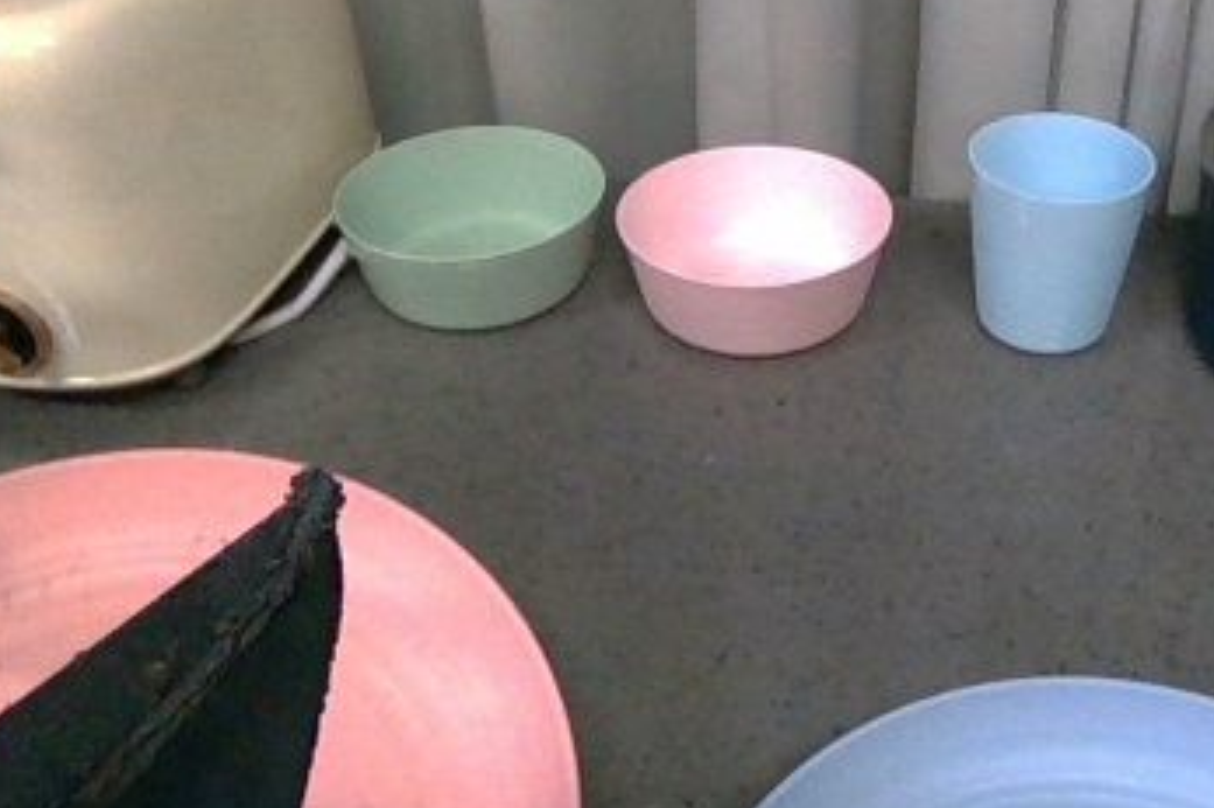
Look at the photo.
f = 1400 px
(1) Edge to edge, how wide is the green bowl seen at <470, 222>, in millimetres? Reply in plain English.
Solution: The span of the green bowl seen at <470, 222> from edge to edge is 109 mm.
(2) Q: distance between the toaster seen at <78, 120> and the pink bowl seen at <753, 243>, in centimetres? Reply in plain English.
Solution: Measured point to point, the toaster seen at <78, 120> and the pink bowl seen at <753, 243> are 27.9 cm apart.
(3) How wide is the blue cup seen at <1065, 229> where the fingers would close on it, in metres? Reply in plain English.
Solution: The blue cup seen at <1065, 229> is roughly 0.065 m across.
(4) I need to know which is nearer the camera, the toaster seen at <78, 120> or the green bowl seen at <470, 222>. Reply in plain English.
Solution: Between the toaster seen at <78, 120> and the green bowl seen at <470, 222>, the one more in the foreground is the toaster.
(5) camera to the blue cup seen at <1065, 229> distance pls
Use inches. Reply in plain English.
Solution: From the viewpoint of this photo, the blue cup seen at <1065, 229> is 21.1 in away.
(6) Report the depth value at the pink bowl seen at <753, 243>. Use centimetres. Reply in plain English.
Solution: The pink bowl seen at <753, 243> has a depth from the camera of 63.1 cm.
